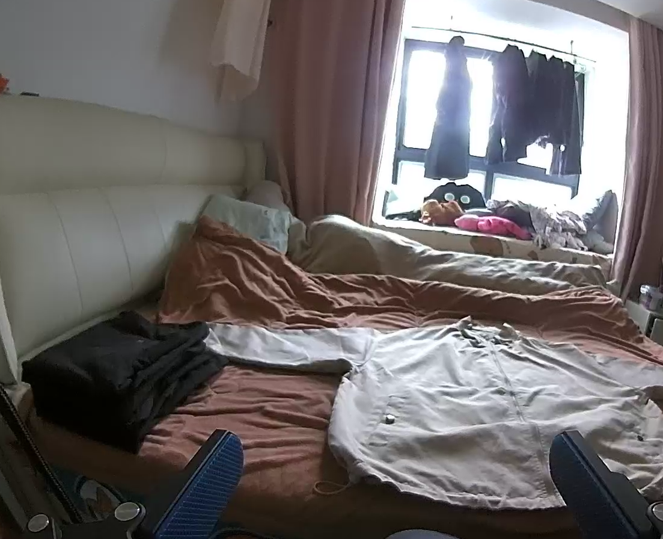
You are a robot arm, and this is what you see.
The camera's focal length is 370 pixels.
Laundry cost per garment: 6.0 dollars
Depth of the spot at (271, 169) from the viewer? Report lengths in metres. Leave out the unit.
1.99

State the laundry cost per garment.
The laundry cost per garment is 6.0 dollars.

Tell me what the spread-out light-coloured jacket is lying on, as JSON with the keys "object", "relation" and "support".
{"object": "light-coloured jacket", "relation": "on", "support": "bed"}

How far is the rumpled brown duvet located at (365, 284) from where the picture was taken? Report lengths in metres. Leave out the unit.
1.27

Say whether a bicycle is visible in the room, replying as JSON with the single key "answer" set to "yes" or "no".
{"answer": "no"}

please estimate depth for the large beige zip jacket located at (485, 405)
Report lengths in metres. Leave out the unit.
0.57

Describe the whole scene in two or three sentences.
A bedroom is seen with a bed covered in rumpled reddish-brown bedding, with a pale jacket spread out and a pile of dark folded clothing on it. Behind the bed, dark clothes hang in front of a bright window with pinkish curtains, and soft toys and fabrics are heaped on the sill. Two blue gripper fingers reach in from the bottom of the view.

